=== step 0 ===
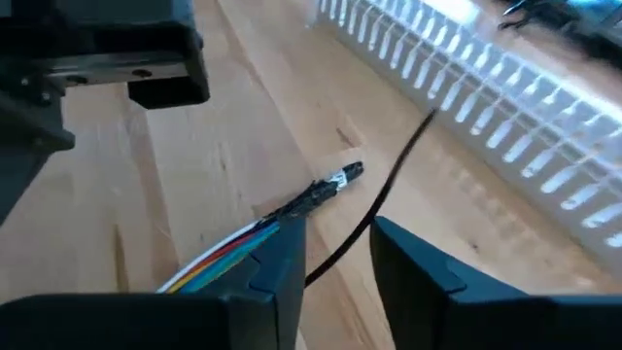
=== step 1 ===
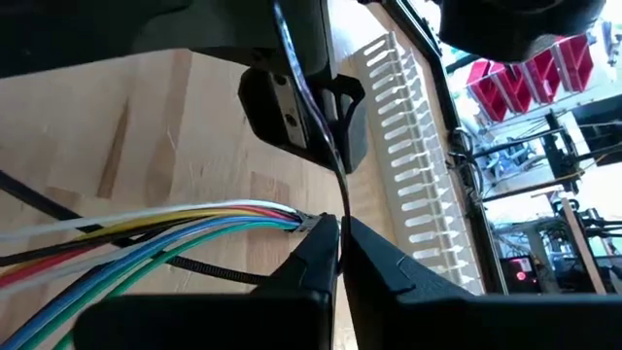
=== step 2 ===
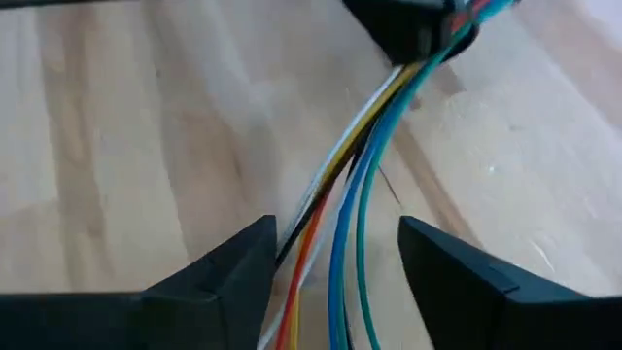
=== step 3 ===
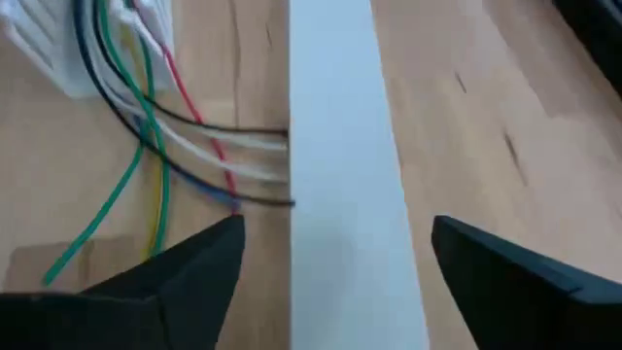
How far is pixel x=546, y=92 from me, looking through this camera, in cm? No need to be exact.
About 19 cm
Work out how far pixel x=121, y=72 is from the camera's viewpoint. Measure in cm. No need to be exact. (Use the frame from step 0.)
About 11 cm
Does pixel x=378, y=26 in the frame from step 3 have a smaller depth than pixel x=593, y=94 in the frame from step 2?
No
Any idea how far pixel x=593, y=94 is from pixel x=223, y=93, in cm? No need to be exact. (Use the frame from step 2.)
About 16 cm
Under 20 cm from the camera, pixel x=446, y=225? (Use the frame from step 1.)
No
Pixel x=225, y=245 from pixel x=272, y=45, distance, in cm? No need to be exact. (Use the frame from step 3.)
About 13 cm
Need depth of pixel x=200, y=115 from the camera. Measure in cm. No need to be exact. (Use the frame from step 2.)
About 14 cm
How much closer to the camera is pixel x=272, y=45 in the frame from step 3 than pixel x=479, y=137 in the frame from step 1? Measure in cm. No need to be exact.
345 cm
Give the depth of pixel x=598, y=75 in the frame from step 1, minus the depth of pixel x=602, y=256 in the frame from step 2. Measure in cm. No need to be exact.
282 cm
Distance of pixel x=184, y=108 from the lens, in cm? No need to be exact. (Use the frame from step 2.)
About 14 cm
